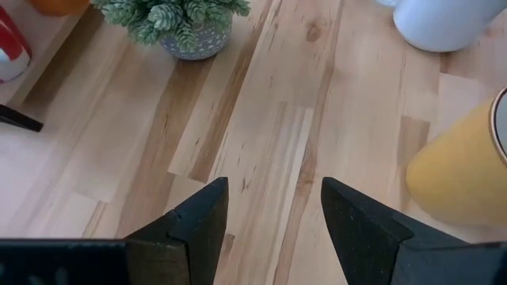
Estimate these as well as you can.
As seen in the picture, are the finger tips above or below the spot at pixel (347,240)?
above

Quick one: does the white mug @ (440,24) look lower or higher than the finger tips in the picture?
higher

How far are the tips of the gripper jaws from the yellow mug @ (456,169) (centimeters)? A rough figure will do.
15

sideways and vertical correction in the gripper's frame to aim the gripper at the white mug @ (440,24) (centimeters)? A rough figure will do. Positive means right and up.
(19, 8)

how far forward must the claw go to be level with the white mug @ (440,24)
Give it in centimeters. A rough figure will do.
21

